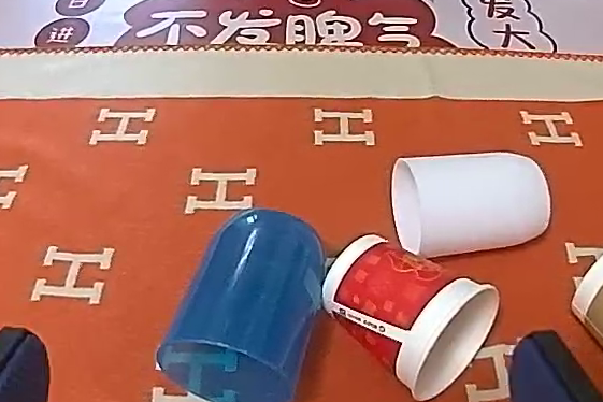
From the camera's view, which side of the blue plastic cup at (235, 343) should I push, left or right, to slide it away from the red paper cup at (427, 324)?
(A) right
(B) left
A

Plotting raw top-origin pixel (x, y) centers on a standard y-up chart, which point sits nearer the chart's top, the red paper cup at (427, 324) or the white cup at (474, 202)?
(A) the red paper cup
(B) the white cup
A

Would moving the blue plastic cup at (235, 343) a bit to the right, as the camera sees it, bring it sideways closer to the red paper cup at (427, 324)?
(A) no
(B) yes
B

